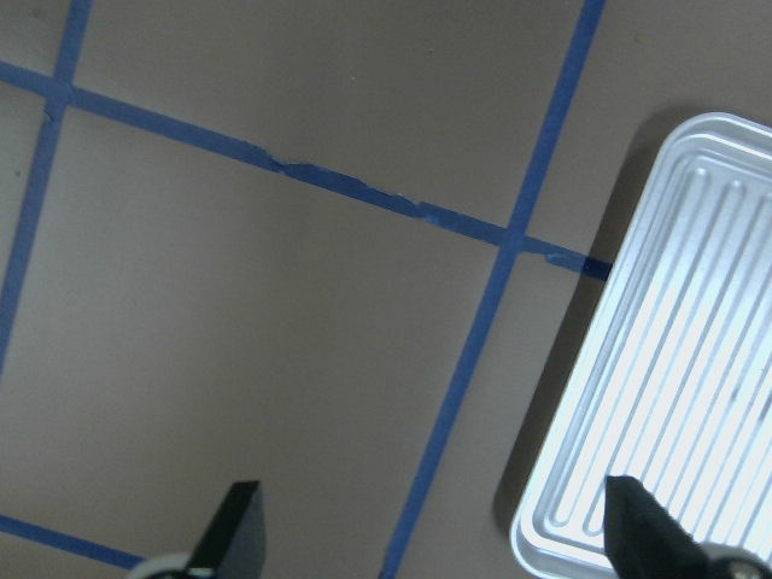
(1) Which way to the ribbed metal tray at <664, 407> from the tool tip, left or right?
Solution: right
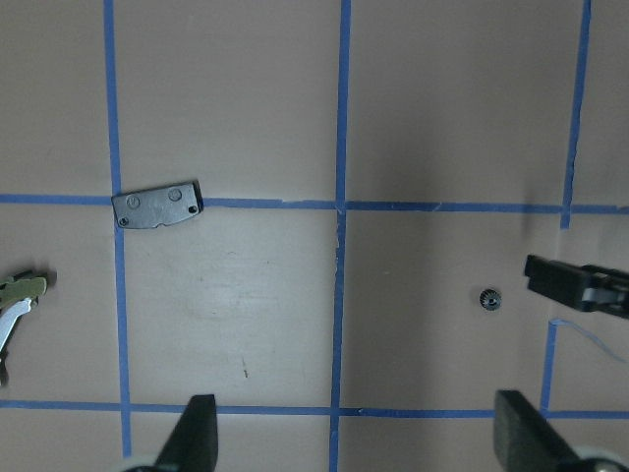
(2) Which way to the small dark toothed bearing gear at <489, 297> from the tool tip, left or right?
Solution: right
